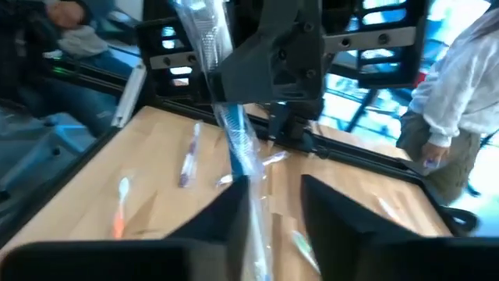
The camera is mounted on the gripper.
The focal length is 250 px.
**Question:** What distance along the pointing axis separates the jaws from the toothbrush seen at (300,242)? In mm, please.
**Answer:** 223 millimetres.

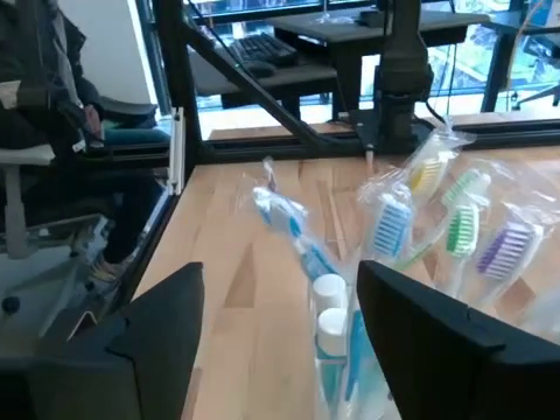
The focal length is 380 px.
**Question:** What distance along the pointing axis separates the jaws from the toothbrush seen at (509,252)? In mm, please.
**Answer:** 53 millimetres.

